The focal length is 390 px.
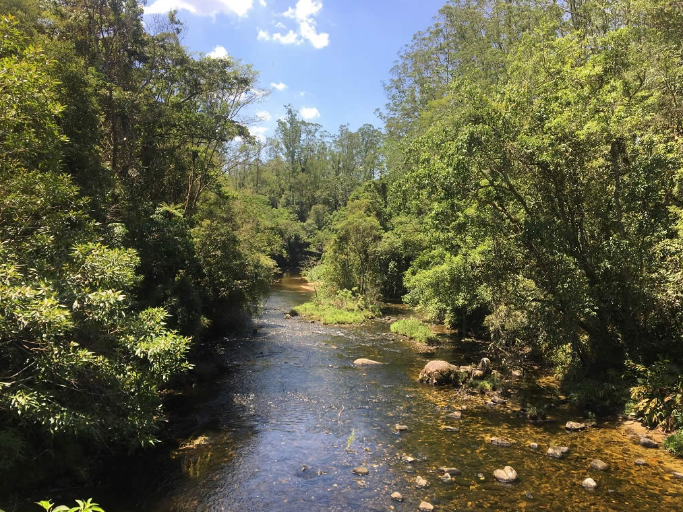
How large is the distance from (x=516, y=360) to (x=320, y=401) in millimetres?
8736

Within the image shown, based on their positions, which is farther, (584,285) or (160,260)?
(160,260)

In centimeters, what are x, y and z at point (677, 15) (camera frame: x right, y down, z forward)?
(1482, -1063, 1730)

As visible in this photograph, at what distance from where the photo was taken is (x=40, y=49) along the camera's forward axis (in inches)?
349

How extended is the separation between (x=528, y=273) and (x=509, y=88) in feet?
22.6

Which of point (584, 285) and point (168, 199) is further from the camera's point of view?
point (168, 199)

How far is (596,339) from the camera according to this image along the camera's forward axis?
14.5 m

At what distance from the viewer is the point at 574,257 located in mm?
13792

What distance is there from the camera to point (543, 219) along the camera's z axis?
45.8ft

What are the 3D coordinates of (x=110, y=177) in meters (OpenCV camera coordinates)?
(-8.30, -2.82, 14.13)

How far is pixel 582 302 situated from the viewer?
13.3 m

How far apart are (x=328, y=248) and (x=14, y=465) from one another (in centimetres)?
3152

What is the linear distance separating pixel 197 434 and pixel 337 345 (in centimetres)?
1189

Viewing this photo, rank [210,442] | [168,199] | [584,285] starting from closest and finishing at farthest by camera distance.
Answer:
[210,442] < [584,285] < [168,199]

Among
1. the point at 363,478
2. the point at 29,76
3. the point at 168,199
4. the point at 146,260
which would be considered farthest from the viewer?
the point at 168,199

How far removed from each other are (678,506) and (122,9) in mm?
26330

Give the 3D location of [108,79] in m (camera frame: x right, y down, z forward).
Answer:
(-10.62, -8.07, 17.97)

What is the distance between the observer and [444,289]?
819 inches

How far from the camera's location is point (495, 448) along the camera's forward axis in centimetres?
1091

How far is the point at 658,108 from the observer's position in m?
15.2

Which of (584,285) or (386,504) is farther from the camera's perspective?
(584,285)

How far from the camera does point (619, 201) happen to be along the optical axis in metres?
13.0

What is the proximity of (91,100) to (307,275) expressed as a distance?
125 ft
